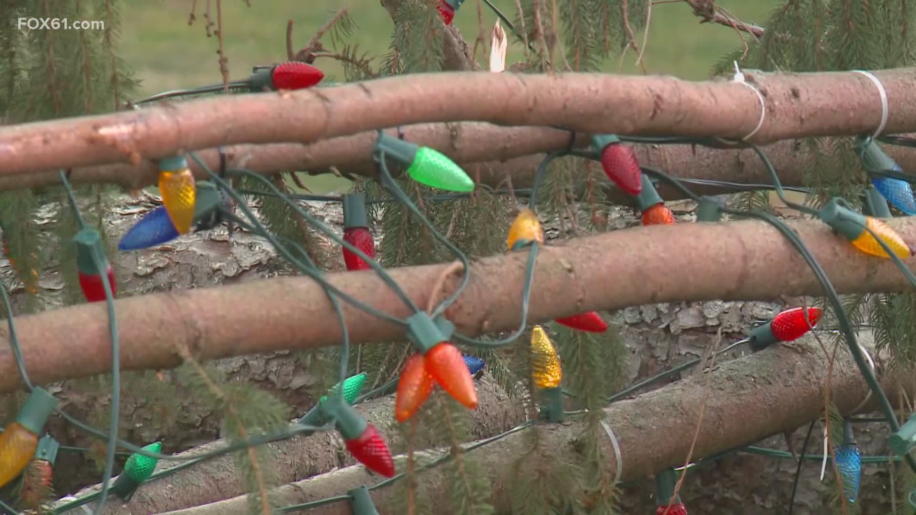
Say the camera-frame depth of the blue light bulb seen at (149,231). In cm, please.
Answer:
102 centimetres from the camera.
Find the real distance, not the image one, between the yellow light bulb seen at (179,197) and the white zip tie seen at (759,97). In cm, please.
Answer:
44 centimetres or so.
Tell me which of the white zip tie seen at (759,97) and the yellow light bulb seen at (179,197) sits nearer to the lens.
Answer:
Going with the yellow light bulb.
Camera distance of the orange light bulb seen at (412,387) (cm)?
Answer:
Maybe 101 centimetres.
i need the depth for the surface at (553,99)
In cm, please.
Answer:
107 centimetres, roughly.
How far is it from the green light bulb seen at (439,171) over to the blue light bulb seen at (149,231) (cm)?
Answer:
About 19 centimetres.
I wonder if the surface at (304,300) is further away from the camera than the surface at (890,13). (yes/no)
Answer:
No
